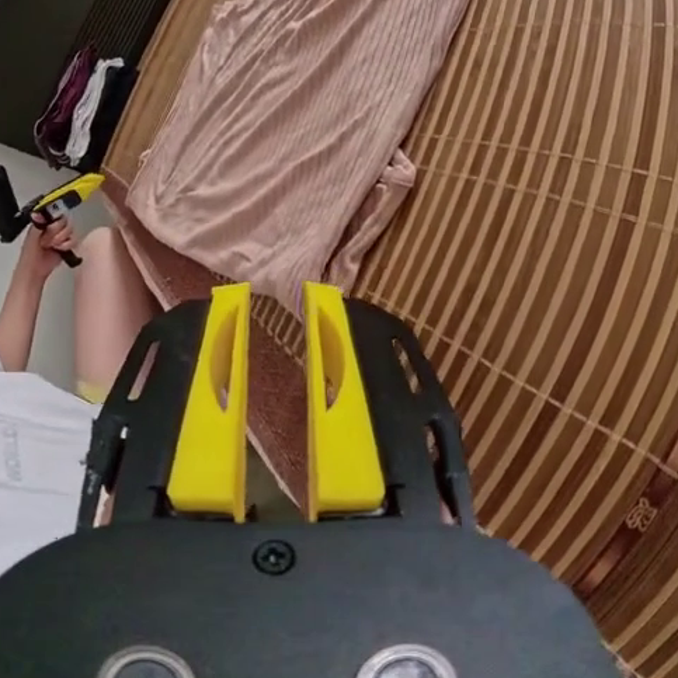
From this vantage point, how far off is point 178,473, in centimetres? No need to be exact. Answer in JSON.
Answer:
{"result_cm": 7}
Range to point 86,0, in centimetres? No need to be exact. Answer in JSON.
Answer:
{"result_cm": 88}
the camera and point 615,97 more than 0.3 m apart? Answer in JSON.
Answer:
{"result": false}
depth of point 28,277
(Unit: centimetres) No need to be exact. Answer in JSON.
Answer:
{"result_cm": 51}
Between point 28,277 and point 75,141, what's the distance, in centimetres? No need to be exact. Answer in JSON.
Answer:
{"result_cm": 53}
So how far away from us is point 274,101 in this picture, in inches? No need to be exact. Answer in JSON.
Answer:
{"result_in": 13}
